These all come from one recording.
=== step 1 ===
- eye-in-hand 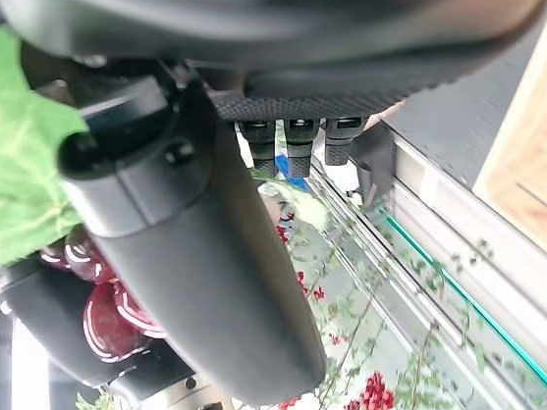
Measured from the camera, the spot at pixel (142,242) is 5.4 centimetres away.
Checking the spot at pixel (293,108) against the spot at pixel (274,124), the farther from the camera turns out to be the spot at pixel (274,124).
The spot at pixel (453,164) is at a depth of 77.8 centimetres.
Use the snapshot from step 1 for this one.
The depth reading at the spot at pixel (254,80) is 6.4 centimetres.
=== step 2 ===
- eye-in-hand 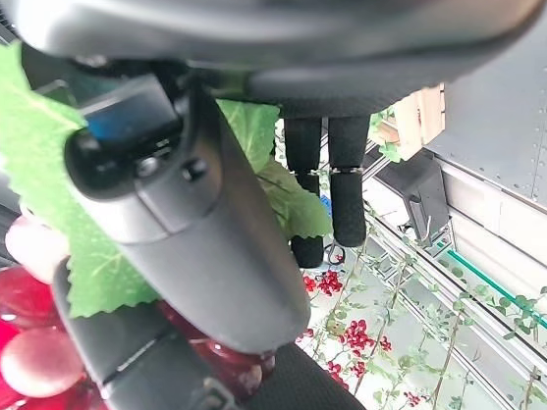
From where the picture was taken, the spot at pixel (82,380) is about 10.0 centimetres away.
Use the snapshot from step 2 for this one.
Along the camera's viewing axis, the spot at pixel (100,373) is 7.2 centimetres out.
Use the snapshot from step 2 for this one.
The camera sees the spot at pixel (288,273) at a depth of 7.0 centimetres.
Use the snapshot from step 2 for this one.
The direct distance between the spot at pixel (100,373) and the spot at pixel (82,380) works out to 4.2 centimetres.
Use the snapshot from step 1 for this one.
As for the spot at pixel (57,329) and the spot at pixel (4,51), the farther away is the spot at pixel (57,329).
